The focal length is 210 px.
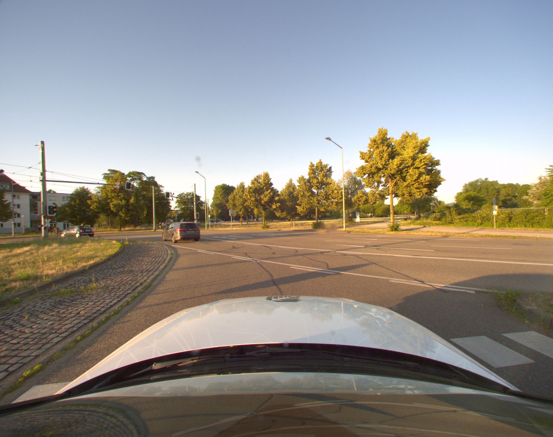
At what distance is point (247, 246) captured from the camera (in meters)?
11.6

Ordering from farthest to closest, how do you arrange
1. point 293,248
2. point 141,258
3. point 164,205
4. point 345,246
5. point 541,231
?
point 164,205 → point 541,231 → point 345,246 → point 293,248 → point 141,258

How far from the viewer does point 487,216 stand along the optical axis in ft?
75.0

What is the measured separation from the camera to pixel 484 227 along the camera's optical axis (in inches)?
770

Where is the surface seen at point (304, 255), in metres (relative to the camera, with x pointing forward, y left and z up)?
(8.35, -0.97, -1.54)

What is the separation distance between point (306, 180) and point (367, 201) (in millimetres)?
8950

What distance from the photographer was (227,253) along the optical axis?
9.36 metres

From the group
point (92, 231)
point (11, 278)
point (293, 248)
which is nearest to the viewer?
point (11, 278)

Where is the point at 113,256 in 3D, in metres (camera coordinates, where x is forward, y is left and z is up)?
(8.19, 6.61, -1.53)

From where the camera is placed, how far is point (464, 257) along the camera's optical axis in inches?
298

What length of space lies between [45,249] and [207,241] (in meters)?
8.12

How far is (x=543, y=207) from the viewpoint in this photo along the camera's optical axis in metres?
19.6

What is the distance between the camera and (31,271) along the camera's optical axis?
17.9 ft

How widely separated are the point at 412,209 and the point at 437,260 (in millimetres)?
46237

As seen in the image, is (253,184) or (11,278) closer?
(11,278)

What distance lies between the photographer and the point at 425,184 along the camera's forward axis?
1943 centimetres

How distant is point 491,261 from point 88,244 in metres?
19.3

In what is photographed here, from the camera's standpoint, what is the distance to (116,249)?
32.6 ft

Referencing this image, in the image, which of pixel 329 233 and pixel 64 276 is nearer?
pixel 64 276

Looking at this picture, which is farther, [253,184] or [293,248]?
[253,184]

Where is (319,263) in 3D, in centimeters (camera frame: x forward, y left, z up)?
(684, -130, -151)

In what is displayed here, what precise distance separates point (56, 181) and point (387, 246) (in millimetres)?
27701

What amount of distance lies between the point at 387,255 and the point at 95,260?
35.1ft
